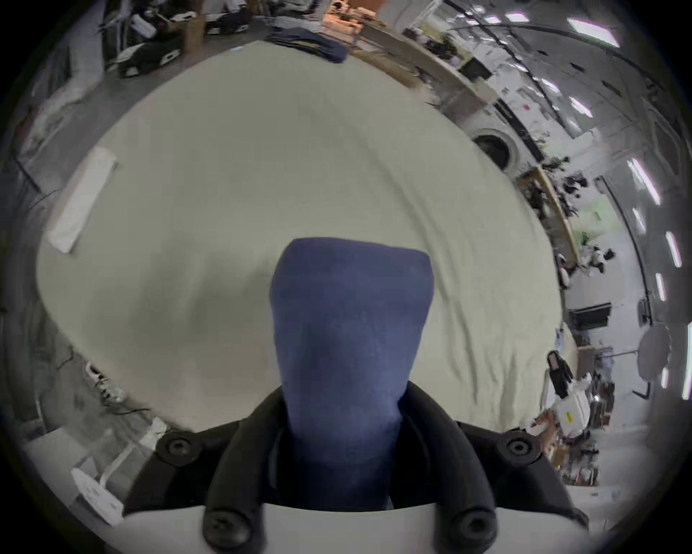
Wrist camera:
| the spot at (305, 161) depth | 27 centimetres. |
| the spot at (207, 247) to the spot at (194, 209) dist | 5 centimetres. |
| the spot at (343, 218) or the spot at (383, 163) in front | The spot at (343, 218). |
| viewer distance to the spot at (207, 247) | 19 centimetres. |
